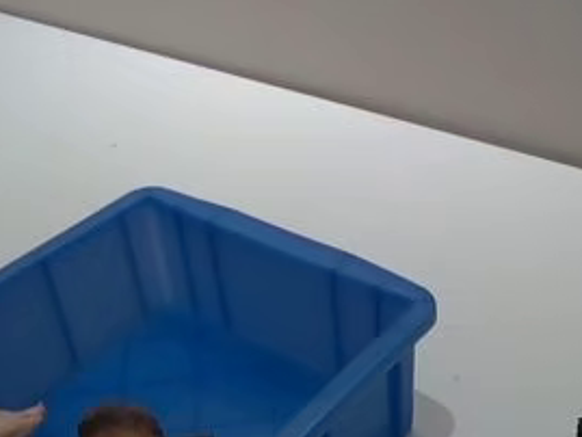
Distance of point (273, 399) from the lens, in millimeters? 404 millimeters.
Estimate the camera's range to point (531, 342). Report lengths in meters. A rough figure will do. 0.42 meters.
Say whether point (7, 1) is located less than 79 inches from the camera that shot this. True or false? True.
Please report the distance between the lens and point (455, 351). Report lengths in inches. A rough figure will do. 17 inches.
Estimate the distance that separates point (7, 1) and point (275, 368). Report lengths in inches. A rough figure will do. 24 inches.
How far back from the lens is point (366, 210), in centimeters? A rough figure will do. 54 centimeters.
